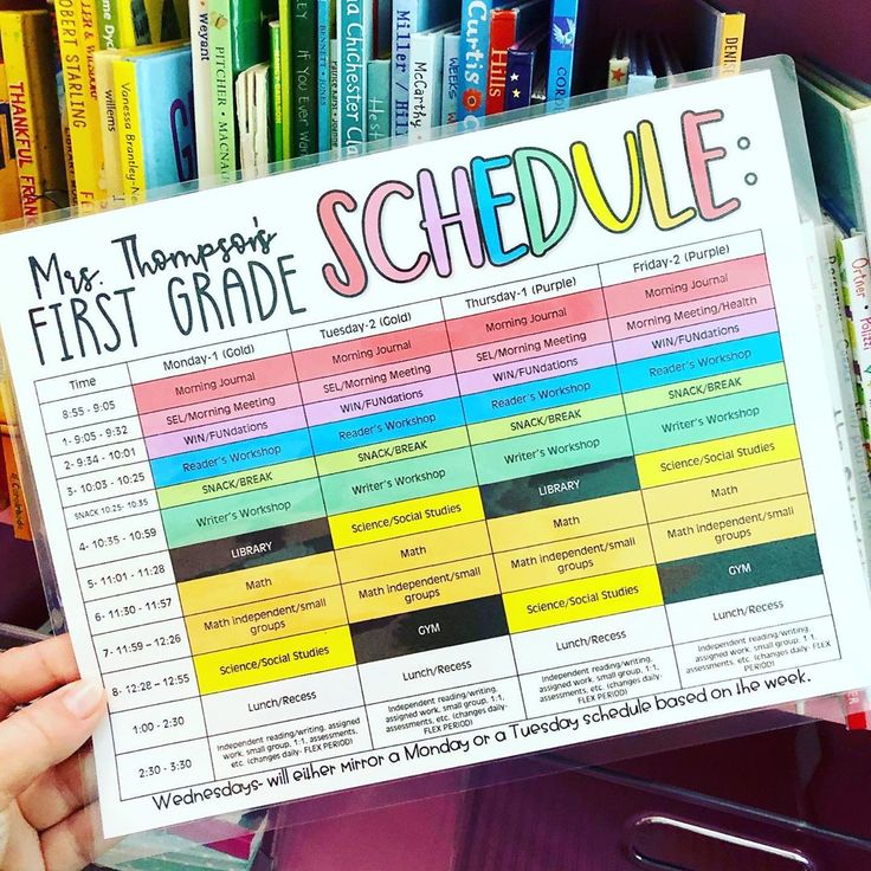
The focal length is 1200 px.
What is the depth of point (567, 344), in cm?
64.7
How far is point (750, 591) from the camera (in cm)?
65.6
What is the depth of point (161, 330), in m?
0.65
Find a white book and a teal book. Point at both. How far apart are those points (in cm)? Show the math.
White book: at (425, 82), depth ≈ 66.7 cm
Teal book: at (166, 117), depth ≈ 68.6 cm
Difference in the image plane ≈ 15.0 cm
Depth difference = 68.6 - 66.7 = 1.9 cm
Total distance = √(difference in the image plane² + depth difference²) = √(15.0² + 1.9²) = 15.1 cm
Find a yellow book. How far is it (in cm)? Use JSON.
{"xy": [109, 122], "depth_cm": 69.1}
